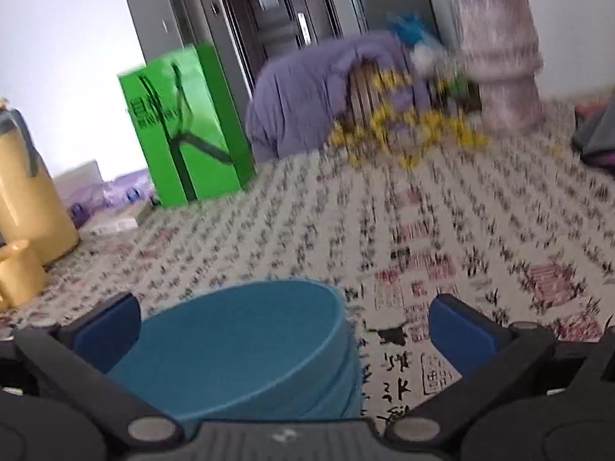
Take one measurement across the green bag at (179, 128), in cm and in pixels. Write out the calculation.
Actual size ≈ 19.3 cm
Edges: (140, 142), (235, 110)
Size in the image = sqrt((235 - 140)^2 + (142 - 110)^2) = 100 px
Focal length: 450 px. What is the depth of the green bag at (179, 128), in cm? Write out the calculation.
Depth = focal length * actual size / size in the image = 450 * 19.3 / 100 = 86.8 cm
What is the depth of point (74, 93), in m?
3.14
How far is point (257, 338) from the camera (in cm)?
30.0
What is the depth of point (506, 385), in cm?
6.5
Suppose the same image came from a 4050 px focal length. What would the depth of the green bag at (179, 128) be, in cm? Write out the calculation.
Depth = focal length * actual size / size in the image = 4050 * 19.3 / 100 = 781.6 cm
